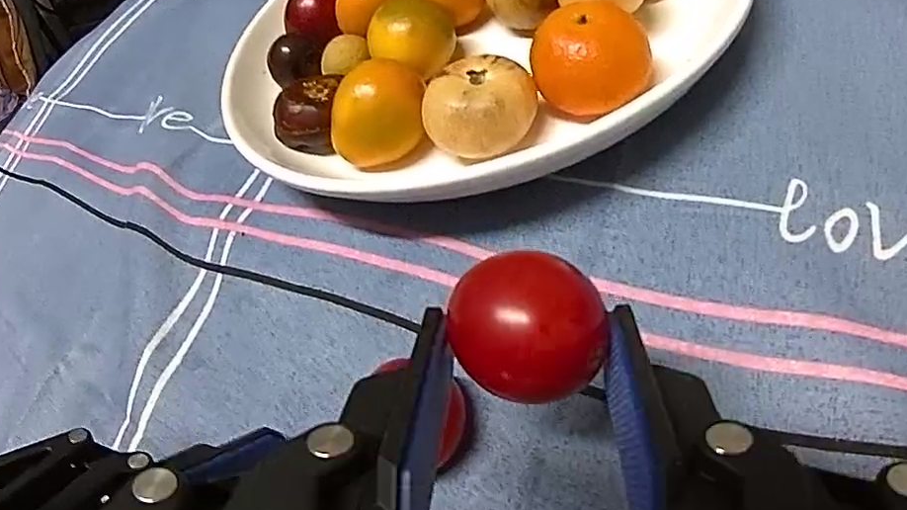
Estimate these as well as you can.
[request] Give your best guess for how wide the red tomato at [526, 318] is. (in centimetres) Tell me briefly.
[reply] Probably around 3.0 centimetres.
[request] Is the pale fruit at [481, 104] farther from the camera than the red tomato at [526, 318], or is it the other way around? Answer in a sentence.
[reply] The pale fruit is the farther one.
